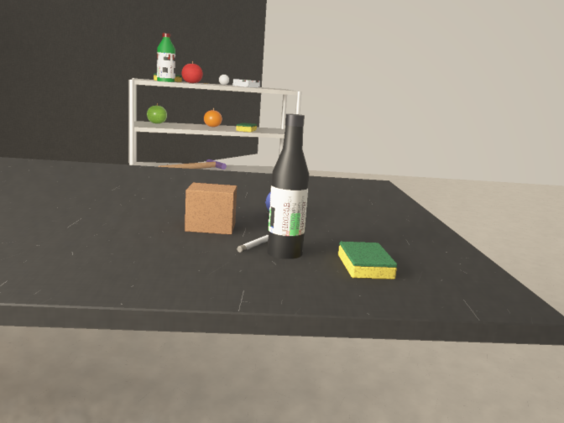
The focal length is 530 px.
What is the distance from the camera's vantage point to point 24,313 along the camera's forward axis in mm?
639

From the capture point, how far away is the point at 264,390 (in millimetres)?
1634

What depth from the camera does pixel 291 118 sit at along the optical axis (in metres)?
0.819

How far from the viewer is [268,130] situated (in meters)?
2.261

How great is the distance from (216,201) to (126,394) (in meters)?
0.900

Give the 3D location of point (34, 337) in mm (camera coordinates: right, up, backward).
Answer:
(-865, -442, -1850)

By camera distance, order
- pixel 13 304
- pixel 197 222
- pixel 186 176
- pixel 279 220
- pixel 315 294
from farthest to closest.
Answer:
1. pixel 186 176
2. pixel 197 222
3. pixel 279 220
4. pixel 315 294
5. pixel 13 304

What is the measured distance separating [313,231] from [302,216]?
179 mm

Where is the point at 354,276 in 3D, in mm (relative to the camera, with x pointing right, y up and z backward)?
(110, -98, -794)

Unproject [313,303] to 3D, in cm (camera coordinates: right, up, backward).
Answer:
(4.2, -12.2, -69.7)

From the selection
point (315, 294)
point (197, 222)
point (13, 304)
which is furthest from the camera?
point (197, 222)

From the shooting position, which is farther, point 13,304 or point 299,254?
point 299,254

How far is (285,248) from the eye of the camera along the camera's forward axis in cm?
85.5

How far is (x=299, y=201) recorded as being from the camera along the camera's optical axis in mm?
840

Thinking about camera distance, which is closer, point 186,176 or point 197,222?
point 197,222

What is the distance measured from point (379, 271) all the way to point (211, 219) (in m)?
0.331

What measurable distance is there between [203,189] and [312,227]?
23.6 cm

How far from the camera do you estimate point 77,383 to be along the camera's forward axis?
1606 mm

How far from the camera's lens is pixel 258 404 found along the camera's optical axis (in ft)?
5.135

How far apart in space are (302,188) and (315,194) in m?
0.525

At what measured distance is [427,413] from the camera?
1576 millimetres

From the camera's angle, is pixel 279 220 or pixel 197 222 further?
pixel 197 222

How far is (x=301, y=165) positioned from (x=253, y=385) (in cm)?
103.8
